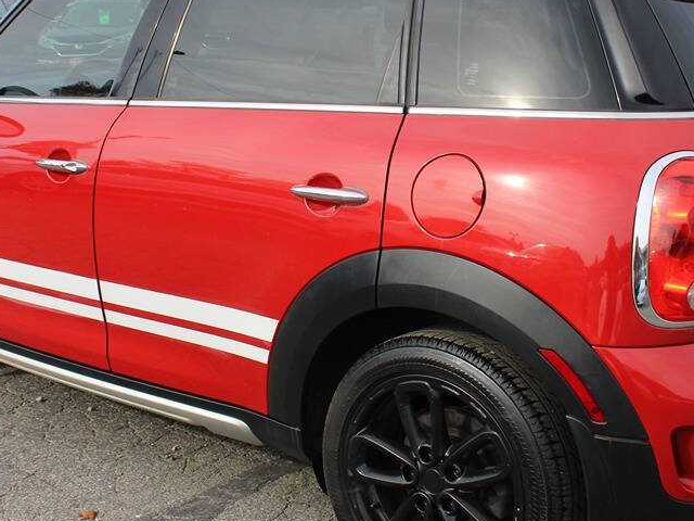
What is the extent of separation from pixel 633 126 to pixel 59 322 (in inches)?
81.1

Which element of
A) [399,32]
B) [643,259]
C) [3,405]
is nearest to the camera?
[643,259]

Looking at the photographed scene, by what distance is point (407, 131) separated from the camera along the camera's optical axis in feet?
9.12

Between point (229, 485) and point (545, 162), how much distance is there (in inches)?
66.3

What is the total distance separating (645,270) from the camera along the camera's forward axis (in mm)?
2411

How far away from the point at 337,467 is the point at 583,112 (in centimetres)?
115

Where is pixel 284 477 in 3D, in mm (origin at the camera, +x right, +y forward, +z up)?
(-207, 3671, -722)

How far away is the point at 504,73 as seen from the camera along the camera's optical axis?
2.73 meters

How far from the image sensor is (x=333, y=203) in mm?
2830

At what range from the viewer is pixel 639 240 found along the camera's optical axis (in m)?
2.40

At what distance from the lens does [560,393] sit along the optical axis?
2.52m

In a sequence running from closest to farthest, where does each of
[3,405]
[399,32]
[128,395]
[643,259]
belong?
[643,259], [399,32], [128,395], [3,405]

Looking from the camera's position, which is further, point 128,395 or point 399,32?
point 128,395

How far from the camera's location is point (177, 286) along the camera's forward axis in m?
3.24

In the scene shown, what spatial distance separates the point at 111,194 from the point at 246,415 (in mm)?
796

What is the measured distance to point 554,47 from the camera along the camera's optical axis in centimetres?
266

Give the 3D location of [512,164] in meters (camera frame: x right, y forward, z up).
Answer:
(0.39, 2.57, 0.23)

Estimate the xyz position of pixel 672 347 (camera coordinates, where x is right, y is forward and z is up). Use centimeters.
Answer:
(73, 244, -20)

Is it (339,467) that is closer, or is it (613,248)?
(613,248)

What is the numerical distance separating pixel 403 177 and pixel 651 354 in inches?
29.0

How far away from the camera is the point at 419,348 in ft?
8.88

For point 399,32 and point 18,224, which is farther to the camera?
point 18,224

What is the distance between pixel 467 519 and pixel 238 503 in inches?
37.4
